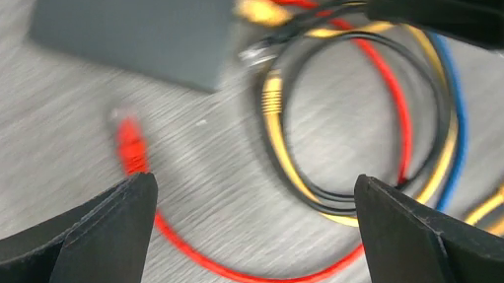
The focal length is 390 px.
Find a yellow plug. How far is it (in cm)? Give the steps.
Position in the image: (261, 12)
Opposite edges: (236, 2), (288, 20)
Apparent span = sqrt((288 - 236)^2 + (20 - 2)^2) = 55 px
Actual span: about 3.5 cm
Depth = focal length * actual span / apparent span = 390 * 3.5 / 55 = 24.8 cm
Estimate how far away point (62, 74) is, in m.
0.216
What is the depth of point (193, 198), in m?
0.239
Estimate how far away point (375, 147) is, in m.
0.279
